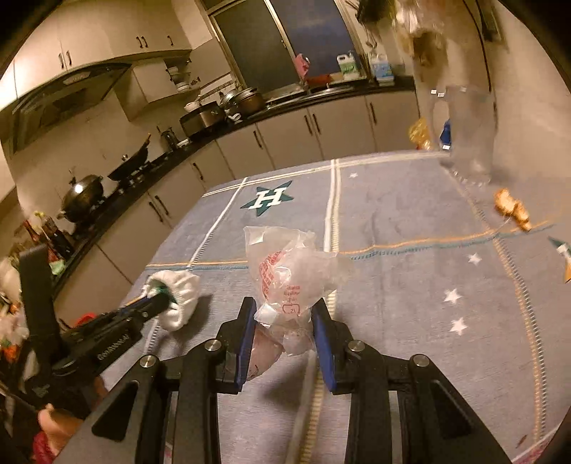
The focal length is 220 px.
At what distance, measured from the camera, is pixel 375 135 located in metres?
1.160

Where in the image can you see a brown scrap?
[512, 211]

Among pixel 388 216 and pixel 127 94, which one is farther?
pixel 127 94

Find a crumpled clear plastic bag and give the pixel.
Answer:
(289, 271)

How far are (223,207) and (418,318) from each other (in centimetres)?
39.7

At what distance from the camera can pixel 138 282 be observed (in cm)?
33.4

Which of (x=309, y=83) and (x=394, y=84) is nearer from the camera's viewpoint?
(x=394, y=84)

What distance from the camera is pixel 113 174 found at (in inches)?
39.33

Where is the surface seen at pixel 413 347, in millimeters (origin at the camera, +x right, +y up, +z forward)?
(104, -80, 136)

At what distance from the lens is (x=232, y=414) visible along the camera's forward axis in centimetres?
14.0

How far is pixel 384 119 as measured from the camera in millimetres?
1069

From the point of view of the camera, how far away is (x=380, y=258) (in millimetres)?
213

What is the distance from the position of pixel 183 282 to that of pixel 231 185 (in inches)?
13.98

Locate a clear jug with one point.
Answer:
(464,132)

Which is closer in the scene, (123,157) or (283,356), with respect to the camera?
(283,356)

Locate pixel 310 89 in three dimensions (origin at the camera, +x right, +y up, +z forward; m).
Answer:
(0.227, 1.241, 1.394)

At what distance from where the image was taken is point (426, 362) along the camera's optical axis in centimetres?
6.1

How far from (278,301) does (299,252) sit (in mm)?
27

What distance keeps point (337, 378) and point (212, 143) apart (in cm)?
167.8

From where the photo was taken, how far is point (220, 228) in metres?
0.374
